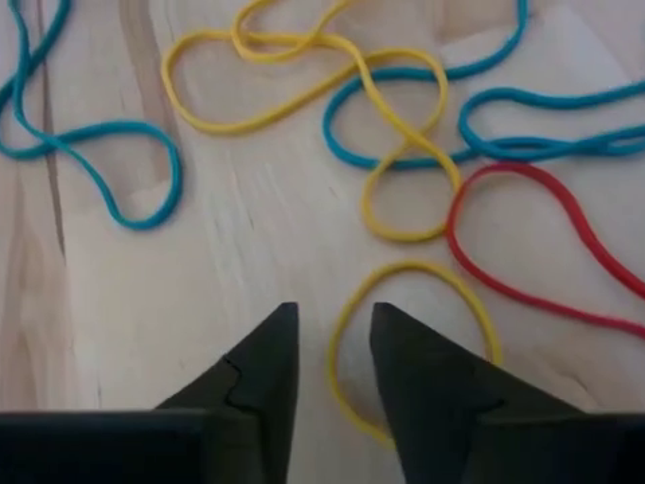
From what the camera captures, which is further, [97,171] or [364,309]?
[97,171]

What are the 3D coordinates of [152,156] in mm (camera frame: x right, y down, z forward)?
(-54, -27, 136)

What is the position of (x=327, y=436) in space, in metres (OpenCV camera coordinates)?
(0.001, 0.046, 0.102)

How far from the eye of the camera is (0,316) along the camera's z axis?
12.2cm

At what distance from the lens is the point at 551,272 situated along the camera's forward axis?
11.0 centimetres

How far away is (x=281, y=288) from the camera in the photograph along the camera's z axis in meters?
0.116

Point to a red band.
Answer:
(563, 256)

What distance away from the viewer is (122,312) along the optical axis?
11.8cm

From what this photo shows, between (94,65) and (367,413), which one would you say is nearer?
(367,413)

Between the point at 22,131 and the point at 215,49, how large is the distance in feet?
0.242

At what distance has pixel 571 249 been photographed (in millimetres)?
111

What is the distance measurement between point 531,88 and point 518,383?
0.095 meters

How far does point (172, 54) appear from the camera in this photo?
148mm

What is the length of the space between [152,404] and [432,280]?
78 millimetres

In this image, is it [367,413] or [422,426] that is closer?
[422,426]

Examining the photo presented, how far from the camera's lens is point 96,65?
15.2 cm

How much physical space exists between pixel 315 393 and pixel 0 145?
0.134 m

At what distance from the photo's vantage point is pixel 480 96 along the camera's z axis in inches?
5.02

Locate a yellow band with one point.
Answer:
[476, 300]
